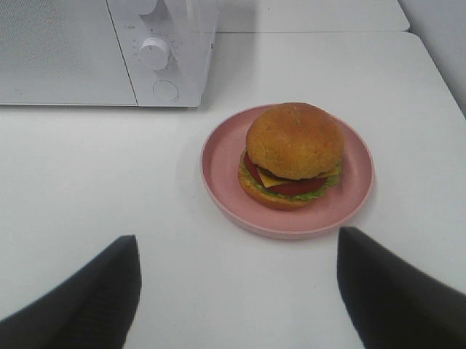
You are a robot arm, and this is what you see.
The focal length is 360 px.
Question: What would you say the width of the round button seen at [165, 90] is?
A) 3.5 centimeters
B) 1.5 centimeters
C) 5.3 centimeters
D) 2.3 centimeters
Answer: A

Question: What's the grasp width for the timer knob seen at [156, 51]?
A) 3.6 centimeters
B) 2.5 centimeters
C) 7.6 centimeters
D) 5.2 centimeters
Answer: A

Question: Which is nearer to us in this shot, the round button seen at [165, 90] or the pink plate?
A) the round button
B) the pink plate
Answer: B

